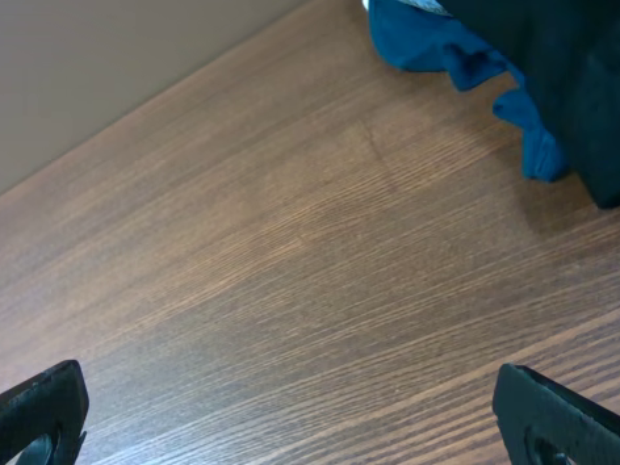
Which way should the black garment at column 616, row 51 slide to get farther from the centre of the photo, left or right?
Right
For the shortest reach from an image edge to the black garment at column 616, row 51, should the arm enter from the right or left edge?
Right
